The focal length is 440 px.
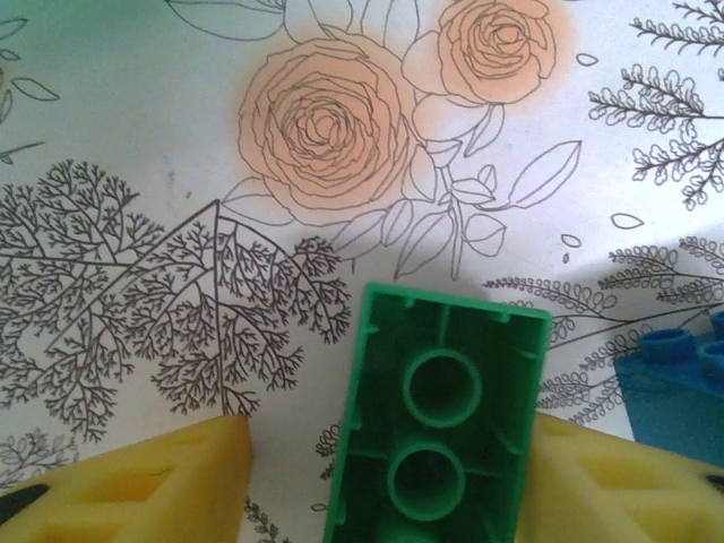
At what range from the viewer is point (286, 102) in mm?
97

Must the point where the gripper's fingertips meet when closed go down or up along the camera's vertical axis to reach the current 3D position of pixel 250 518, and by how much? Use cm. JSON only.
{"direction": "down", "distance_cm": 1.9}

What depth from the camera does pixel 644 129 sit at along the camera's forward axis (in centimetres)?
9.7

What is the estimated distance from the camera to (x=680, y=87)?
9.7 centimetres

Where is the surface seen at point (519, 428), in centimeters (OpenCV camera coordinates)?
(2.7, 2.8, 7.8)

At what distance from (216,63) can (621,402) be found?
11.6 cm

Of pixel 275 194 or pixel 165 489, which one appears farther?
pixel 275 194

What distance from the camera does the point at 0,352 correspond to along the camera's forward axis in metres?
0.10

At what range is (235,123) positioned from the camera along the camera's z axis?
3.79 inches

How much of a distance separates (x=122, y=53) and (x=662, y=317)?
133 mm

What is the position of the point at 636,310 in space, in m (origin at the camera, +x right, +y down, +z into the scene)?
(0.060, 0.008, 0.097)

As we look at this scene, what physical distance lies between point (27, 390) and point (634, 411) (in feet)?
0.43

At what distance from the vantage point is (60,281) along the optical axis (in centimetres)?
9.6

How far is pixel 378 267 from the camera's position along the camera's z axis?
0.10 meters

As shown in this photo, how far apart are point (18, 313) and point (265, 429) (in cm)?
6.0

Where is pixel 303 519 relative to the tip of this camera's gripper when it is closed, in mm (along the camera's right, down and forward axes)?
(-15, 20, 2)

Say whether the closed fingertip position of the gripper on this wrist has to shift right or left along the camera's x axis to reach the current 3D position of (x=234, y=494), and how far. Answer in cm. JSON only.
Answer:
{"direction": "left", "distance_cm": 2.7}

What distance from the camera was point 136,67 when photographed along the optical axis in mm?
96

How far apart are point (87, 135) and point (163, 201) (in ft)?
0.07

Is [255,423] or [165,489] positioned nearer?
[165,489]

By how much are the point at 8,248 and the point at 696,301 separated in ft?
0.50

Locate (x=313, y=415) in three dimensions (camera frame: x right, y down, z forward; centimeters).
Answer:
(-1.1, 3.1, 9.6)

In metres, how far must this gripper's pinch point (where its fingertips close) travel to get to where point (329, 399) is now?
0.01

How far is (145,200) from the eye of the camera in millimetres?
96

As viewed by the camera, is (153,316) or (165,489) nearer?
(165,489)
